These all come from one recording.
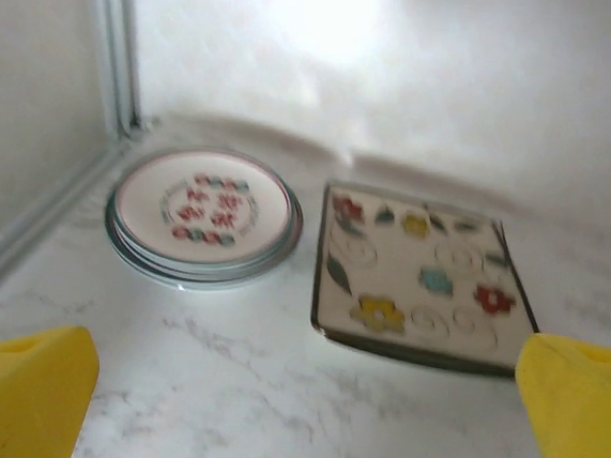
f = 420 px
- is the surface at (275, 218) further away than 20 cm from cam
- yes
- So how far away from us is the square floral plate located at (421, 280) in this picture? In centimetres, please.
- 41.0 cm
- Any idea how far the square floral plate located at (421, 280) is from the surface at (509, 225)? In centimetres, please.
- 23.9 cm
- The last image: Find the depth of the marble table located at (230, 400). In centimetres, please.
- 32.6 cm
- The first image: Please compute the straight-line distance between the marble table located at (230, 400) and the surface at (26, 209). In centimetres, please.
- 31.2 cm
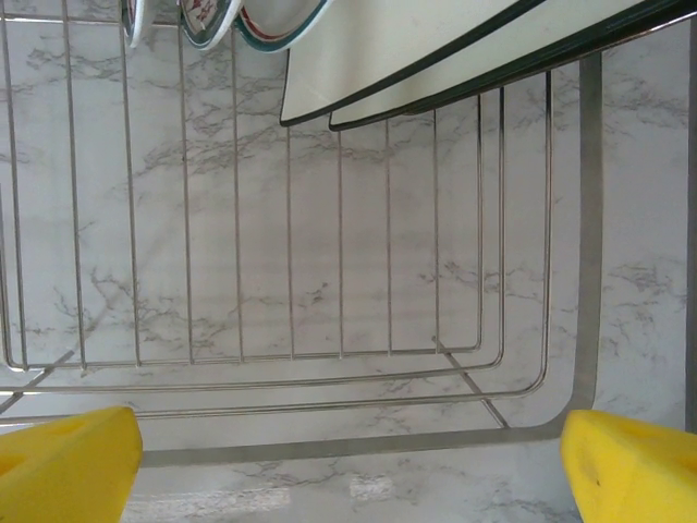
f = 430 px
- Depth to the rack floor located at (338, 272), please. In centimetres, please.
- 28.4 cm
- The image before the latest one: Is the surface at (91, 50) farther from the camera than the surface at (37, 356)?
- yes
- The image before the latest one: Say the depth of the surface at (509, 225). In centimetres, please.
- 57.2 cm
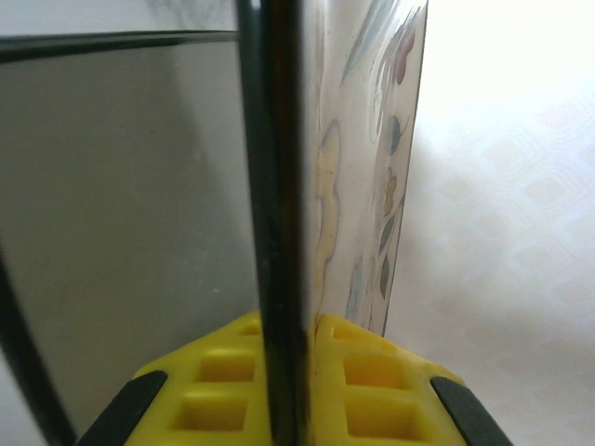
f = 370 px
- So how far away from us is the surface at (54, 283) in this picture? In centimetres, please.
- 9.7 cm
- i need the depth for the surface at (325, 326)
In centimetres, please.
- 8.3 cm
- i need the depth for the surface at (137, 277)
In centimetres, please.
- 12.5 cm
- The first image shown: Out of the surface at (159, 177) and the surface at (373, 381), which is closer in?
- the surface at (373, 381)
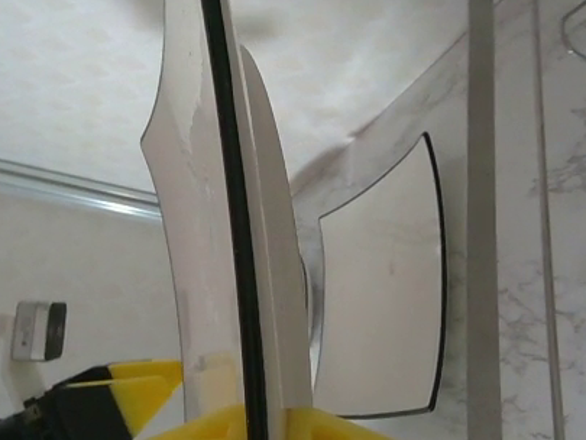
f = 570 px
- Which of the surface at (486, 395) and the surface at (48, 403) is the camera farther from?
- the surface at (48, 403)
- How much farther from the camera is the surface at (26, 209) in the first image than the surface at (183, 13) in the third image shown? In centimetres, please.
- 30.1 cm
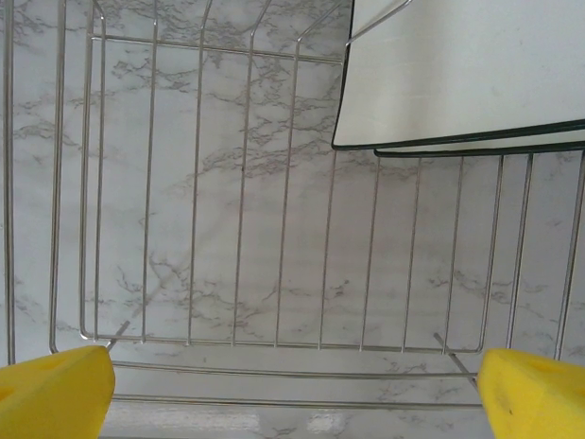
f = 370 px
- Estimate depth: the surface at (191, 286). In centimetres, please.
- 27.1 cm
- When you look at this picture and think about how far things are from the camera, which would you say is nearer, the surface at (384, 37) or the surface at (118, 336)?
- the surface at (384, 37)
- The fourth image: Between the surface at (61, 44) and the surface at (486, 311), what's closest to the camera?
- the surface at (486, 311)
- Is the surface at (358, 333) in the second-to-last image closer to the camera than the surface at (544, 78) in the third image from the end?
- no
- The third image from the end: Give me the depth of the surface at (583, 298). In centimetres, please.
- 32.8 cm
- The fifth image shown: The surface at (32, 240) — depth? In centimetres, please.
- 26.3 cm
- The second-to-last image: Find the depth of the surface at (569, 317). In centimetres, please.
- 31.9 cm
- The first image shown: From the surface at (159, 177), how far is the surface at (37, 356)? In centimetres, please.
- 39.5 cm
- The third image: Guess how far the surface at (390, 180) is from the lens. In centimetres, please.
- 19.3 cm
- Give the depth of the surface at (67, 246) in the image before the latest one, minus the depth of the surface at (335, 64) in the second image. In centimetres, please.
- 63.9 cm
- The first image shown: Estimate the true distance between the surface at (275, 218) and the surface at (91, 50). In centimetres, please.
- 31.8 cm
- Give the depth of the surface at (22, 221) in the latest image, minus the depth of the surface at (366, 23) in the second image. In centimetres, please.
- 7.0 cm
